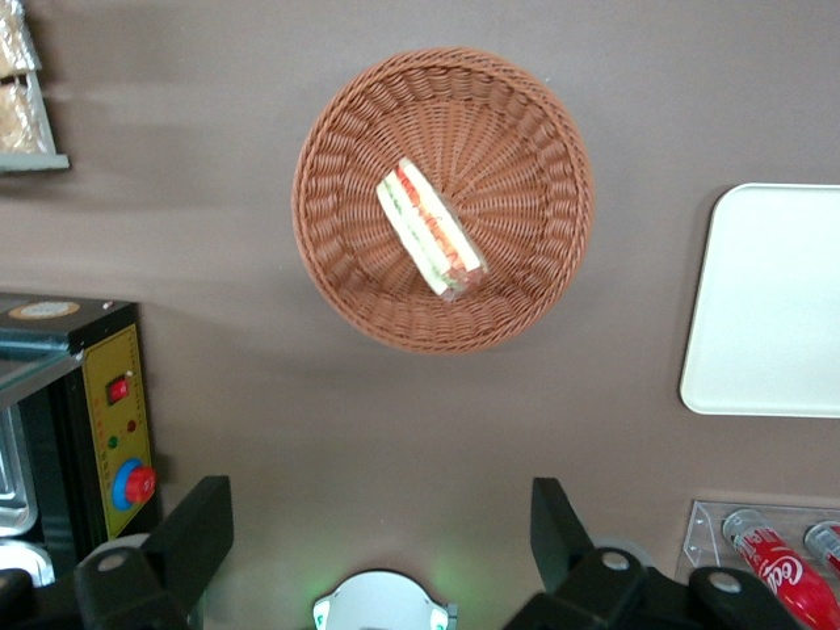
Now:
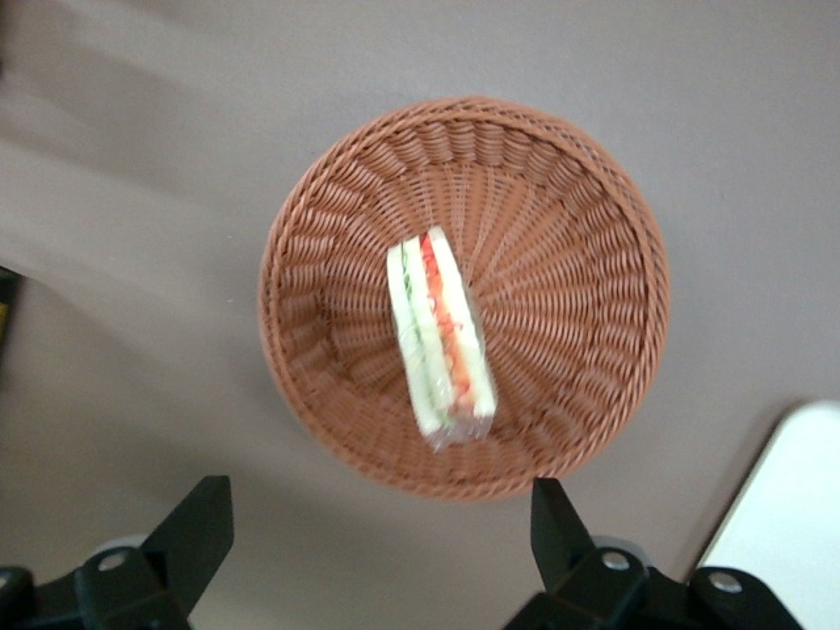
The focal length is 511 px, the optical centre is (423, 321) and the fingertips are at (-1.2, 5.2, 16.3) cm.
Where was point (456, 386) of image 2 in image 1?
[449, 257]
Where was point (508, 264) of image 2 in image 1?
[464, 165]
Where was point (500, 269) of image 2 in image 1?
[459, 171]
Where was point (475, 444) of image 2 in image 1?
[490, 304]
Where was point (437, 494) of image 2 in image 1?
[472, 345]
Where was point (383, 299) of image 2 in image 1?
[386, 225]
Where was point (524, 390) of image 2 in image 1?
[510, 253]
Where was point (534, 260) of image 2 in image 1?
[481, 155]
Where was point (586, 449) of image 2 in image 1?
[564, 277]
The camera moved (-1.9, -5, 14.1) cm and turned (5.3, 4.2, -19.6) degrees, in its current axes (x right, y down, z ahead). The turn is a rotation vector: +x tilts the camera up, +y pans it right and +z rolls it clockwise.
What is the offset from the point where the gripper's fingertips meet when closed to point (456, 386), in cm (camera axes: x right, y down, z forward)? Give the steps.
In image 1: (449, 257)
Lens distortion: small
With the camera's turn undone = (449, 257) rotated by (-5.3, -4.2, 19.6) degrees = (424, 310)
Disparity in y = 310 - 386 = -76 px
Pixels from centre = 310 - 321 = -11 px
Depth = (focal length * move down - pixels from centre * move ahead) / disparity = (511 * (-5) - (-11) * 14.1) / (-76) = (-2555 - (-155.1)) / (-76) = -2399.9 / (-76) = 31.6 cm
Right of the camera = (x - centre x) * depth / focal length = (456 - 423) * 31.6 / 511 = 2.0 cm
Down from the camera = (y - centre y) * depth / focal length = (386 - 321) * 31.6 / 511 = 4.0 cm
From the fingertips = (right, down, depth) - fingertips = (2.0, 4.0, 31.6) - (-1.2, 5.2, 16.3) = (3.2, -1.2, 15.3) cm
Between the fingers? no
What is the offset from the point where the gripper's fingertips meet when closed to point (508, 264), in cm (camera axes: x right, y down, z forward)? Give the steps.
In image 1: (464, 165)
Lens distortion: small
With the camera's turn undone = (464, 165) rotated by (-5.3, -4.2, 19.6) degrees = (467, 231)
Disparity in x = 467 - 508 = -41 px
Pixels from centre = 467 - 423 = 44 px
Depth = (focal length * move right - pixels from centre * move ahead) / disparity = (511 * (-1.9) - 44 * 14.1) / (-41) = (-970.9 - 620.4) / (-41) = -1591.3 / (-41) = 38.8 cm
Right of the camera = (x - centre x) * depth / focal length = (508 - 423) * 38.8 / 511 = 6.5 cm
Down from the camera = (y - centre y) * depth / focal length = (264 - 321) * 38.8 / 511 = -4.3 cm
From the fingertips = (right, down, depth) - fingertips = (6.5, -4.3, 38.8) - (-1.2, 5.2, 16.3) = (7.7, -9.5, 22.5) cm
Between the fingers? no
